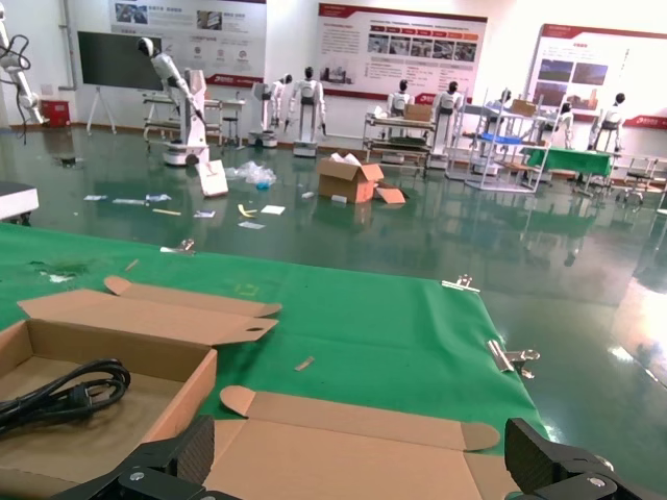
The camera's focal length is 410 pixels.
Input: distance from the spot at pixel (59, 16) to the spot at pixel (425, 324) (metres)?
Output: 8.72
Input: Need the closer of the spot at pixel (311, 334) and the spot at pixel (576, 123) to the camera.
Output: spot at pixel (311, 334)
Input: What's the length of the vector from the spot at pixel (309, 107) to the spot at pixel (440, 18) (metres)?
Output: 2.60
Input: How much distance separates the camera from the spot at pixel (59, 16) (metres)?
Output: 6.75
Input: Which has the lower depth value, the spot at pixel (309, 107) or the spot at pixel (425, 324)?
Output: spot at pixel (425, 324)
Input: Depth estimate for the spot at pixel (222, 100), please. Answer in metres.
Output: 7.19
